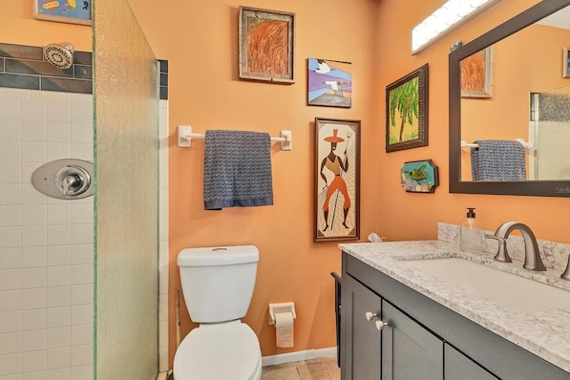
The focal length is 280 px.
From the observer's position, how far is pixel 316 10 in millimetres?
1816

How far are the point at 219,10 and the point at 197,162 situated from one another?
3.04 feet

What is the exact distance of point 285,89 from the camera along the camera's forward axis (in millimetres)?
1776

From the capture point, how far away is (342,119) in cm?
185

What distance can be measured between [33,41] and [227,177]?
3.87 ft

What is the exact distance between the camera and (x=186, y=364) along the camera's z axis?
1144 mm

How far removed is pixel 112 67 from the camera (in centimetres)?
87

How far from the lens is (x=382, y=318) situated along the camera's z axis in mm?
987

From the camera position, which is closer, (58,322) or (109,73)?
(109,73)

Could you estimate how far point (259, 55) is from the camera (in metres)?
1.72

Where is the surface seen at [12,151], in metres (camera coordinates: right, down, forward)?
(-1.35, -0.19, 1.37)

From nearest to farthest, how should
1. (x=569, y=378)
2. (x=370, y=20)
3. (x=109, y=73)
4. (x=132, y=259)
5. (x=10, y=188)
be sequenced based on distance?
(x=569, y=378) < (x=109, y=73) < (x=132, y=259) < (x=10, y=188) < (x=370, y=20)

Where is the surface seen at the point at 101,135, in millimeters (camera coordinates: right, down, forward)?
(-517, -155, 782)

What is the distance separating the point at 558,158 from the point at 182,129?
165 cm

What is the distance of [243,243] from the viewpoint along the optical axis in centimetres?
173

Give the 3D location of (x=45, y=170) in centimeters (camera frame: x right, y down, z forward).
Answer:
(-122, -10, 142)

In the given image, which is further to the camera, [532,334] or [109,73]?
[109,73]

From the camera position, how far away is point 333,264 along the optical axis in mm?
1876

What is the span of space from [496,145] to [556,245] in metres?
0.40

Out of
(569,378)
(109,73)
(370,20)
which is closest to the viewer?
(569,378)

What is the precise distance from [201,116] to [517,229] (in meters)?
1.59

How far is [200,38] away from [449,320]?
1.82 metres

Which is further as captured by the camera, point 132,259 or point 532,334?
point 132,259
